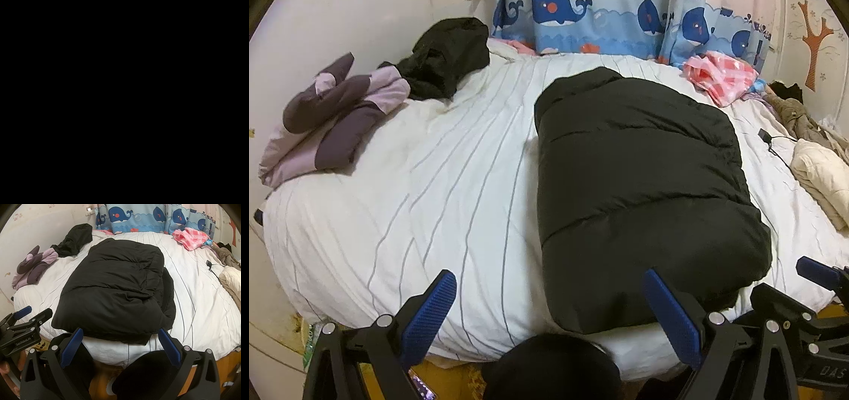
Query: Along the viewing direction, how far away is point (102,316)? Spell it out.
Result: Fifteen centimetres.
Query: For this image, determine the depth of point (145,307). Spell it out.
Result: Fifteen centimetres.
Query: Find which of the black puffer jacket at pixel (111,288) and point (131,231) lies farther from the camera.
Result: Point (131,231).
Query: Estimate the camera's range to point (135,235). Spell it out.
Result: Eighty-three centimetres.
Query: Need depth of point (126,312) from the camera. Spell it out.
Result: Fourteen centimetres.
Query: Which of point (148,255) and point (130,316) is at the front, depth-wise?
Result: Point (130,316).
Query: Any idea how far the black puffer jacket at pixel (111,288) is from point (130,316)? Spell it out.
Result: Six centimetres.
